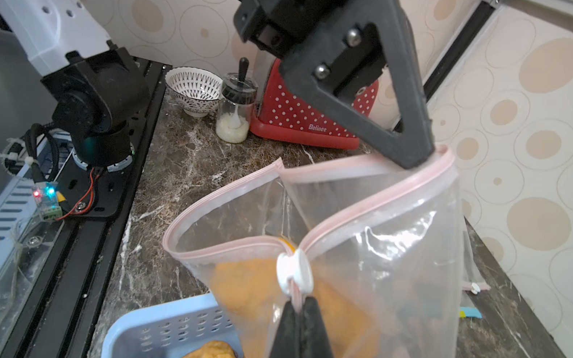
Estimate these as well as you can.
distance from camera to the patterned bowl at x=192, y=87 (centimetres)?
Roughly 51.7 cm.
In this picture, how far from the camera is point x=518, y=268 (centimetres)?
Roughly 51.1 cm.
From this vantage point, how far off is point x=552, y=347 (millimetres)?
Roughly 410 mm.
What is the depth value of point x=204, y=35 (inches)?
Roughly 22.0 in.
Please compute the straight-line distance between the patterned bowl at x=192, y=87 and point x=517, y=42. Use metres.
Roughly 0.755 m.
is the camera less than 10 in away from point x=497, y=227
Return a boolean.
False
